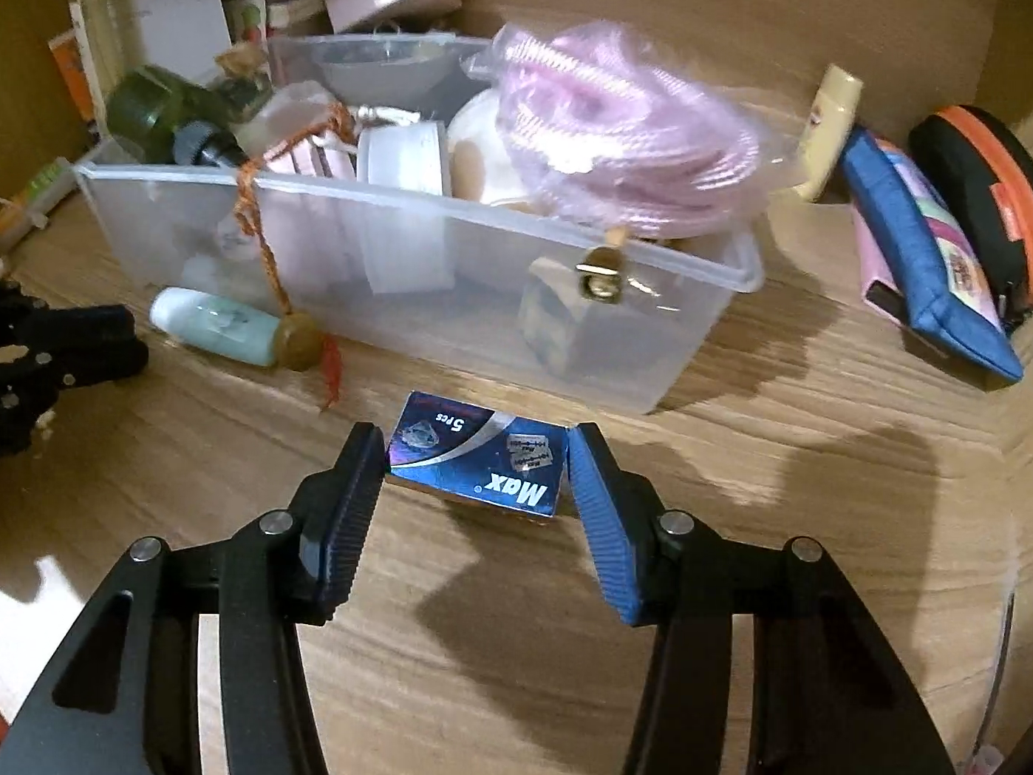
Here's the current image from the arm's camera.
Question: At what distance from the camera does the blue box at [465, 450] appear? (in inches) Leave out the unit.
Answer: 5

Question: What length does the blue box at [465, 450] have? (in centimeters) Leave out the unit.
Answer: 5

